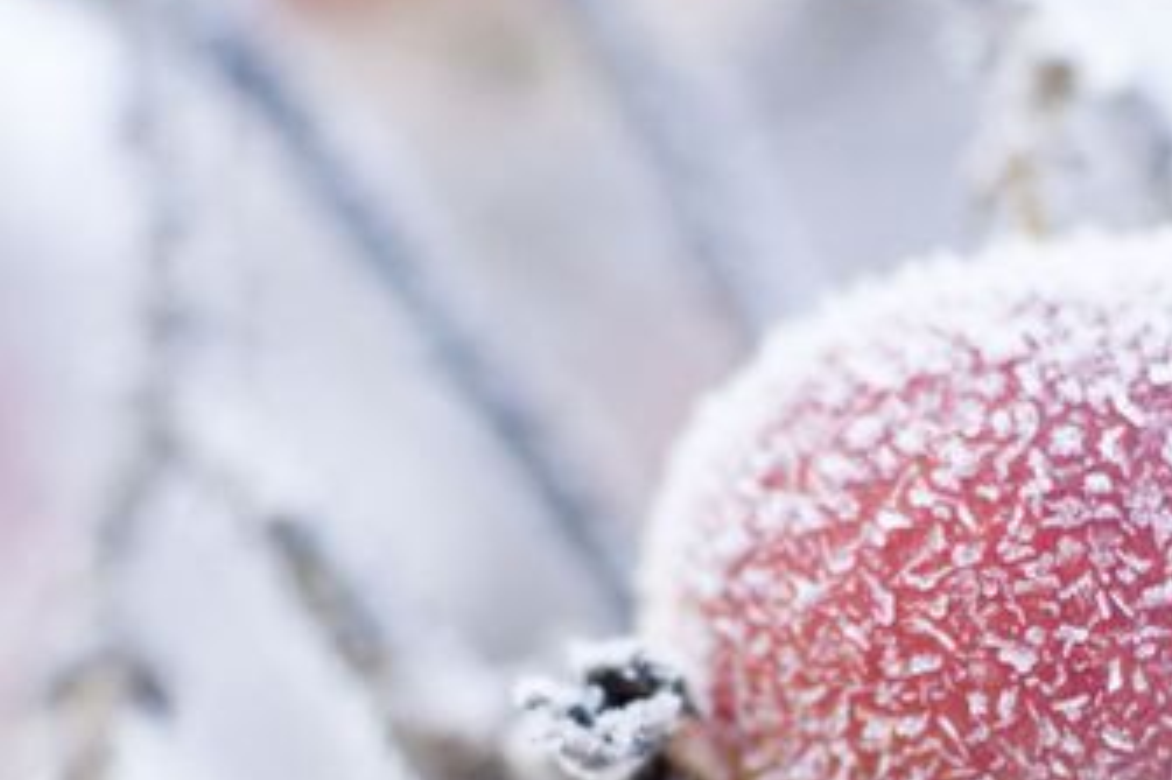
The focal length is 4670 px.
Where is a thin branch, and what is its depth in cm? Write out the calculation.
Location: (404, 278)
Endpoints: (215, 12), (627, 592)
Apparent size = √((627 - 215)² + (592 - 12)²) = 711 px
True size ≈ 2.4 cm
Distance from the camera = focal length × true size / apparent size = 4670 × 2.4 / 711 = 15.8 cm
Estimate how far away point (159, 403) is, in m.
0.14
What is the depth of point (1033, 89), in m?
0.13
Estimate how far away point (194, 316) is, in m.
0.15
